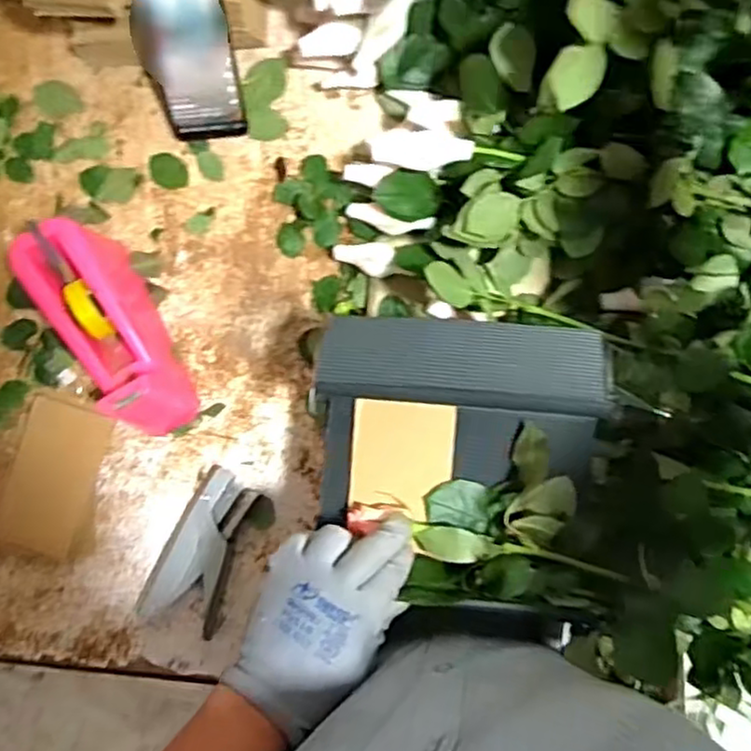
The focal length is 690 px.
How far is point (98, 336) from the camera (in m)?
0.605
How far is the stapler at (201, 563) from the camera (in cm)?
65.2
